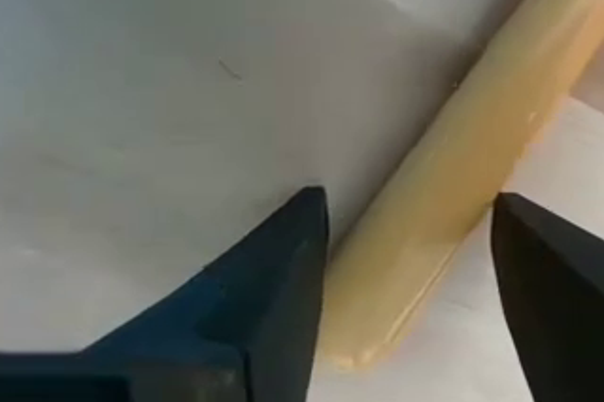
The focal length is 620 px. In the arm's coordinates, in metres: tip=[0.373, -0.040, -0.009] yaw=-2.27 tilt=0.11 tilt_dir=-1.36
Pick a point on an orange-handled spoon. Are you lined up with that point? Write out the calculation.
Orange-handled spoon: pixel (508, 106)
Where the gripper would land: (423, 223)
Gap right in the picture: about 0.011 m
Gap up in the picture: about 0.024 m
Picture right, in the arm's axes = (cos(yaw), sin(yaw)) = (cos(-2.27), sin(-2.27)) = (-0.644, -0.765)
Picture up, in the arm's axes = (-sin(yaw), cos(yaw)) = (0.765, -0.644)
Move = gap right * picture right + gap up * picture up = 0.011 * (-0.644, -0.765) + 0.024 * (0.765, -0.644) = (0.011, -0.024) m
Target = tip + move = (0.373, -0.040) + (0.011, -0.024) = (0.384, -0.064) m
Length of the move = sqrt(0.011^2 + (-0.024)^2) = 0.026 m
Lined up (within 0.02 m)? 0.026 >= 0.02, so no
